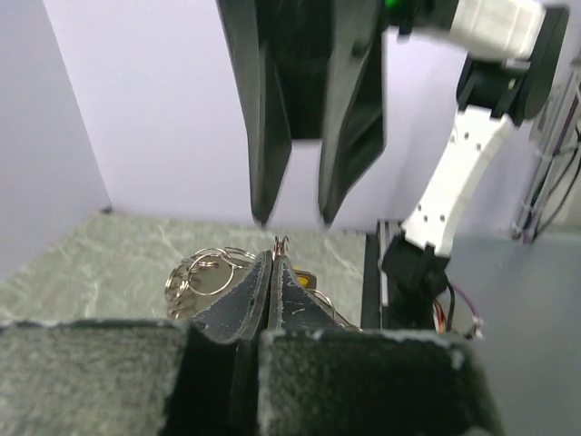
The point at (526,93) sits 41.2cm from the camera.
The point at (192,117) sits 79.3cm from the camera.
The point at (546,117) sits 64.8cm from the camera.
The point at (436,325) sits 55.6cm from the camera.
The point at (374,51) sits 17.4cm from the camera.
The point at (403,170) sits 75.8cm from the camera.
